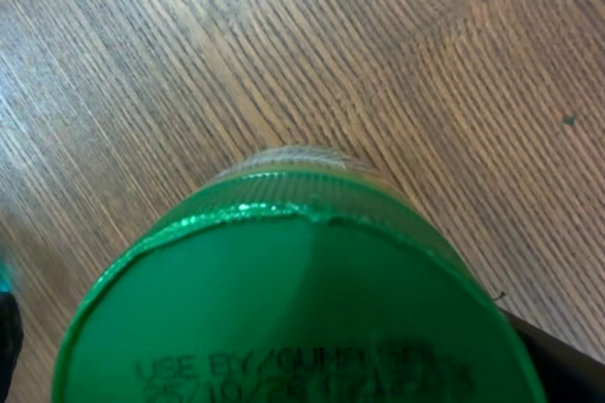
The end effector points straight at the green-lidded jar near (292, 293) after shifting 0.3 in to the right and 1.3 in up.
